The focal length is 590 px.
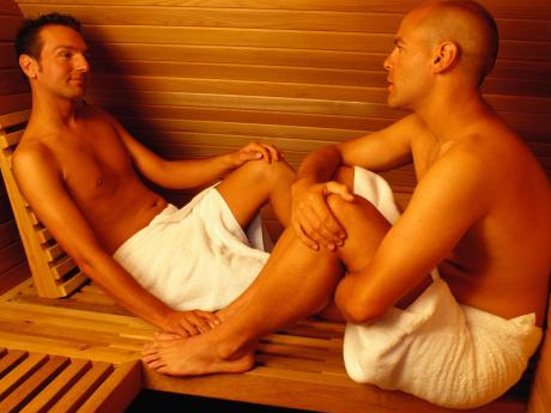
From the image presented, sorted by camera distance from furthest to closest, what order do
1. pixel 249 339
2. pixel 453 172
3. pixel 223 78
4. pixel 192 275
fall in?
pixel 223 78, pixel 192 275, pixel 249 339, pixel 453 172

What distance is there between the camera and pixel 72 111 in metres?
2.23

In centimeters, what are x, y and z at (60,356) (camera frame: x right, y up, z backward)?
(-67, -47, -182)

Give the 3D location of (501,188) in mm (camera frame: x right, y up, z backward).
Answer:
(518, 41, -1333)

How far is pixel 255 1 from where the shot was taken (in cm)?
208

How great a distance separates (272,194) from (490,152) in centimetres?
102

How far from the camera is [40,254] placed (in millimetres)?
2151

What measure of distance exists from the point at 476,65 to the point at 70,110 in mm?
1462

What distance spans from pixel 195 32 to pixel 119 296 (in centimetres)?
103

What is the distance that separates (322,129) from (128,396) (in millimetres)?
1388

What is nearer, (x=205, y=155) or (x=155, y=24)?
(x=155, y=24)

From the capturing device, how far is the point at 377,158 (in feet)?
6.65

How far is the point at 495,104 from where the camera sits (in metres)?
2.26

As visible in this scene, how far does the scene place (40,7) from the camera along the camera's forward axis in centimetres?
232

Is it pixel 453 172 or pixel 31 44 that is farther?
pixel 31 44

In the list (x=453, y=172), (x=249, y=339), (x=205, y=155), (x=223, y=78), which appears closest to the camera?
(x=453, y=172)

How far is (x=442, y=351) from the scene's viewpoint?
4.65ft

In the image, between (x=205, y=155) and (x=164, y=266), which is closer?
(x=164, y=266)

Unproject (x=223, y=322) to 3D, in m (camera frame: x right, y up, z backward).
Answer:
(-0.15, -0.35, -1.73)

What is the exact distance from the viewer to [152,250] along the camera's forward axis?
2147 mm

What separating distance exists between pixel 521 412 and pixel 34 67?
1962 mm

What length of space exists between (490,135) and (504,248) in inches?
10.8

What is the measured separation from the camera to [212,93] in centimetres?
252
